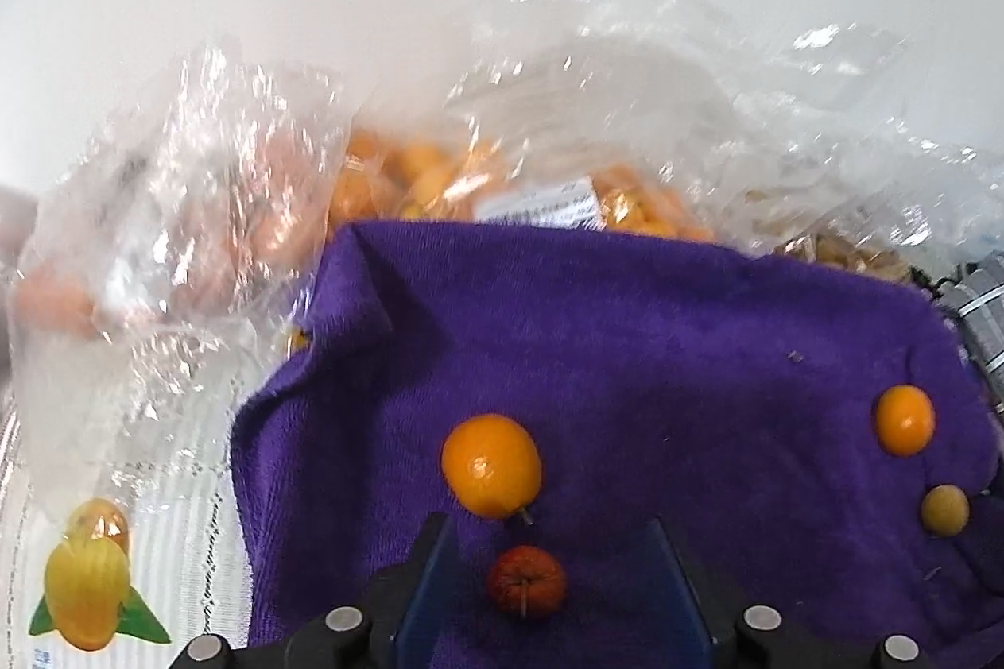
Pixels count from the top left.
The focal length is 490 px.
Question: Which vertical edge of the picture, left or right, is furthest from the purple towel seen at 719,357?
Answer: left

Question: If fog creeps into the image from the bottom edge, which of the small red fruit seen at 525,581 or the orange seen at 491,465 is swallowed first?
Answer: the small red fruit

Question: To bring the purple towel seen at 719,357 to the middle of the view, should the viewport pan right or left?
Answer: right

